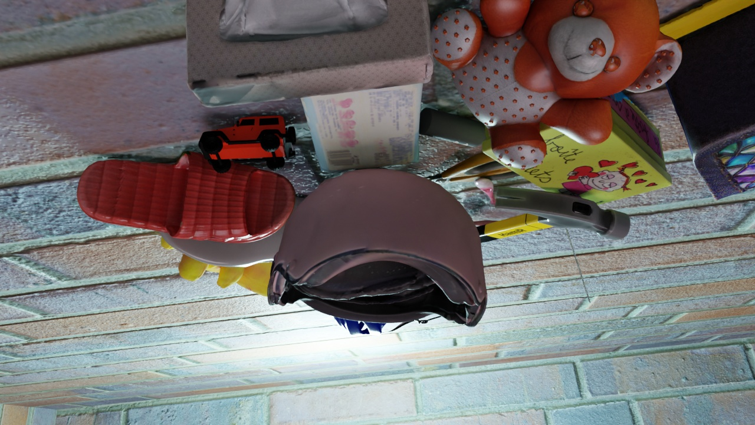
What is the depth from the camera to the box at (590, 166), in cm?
59.9
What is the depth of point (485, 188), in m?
0.75
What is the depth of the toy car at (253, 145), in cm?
58.4
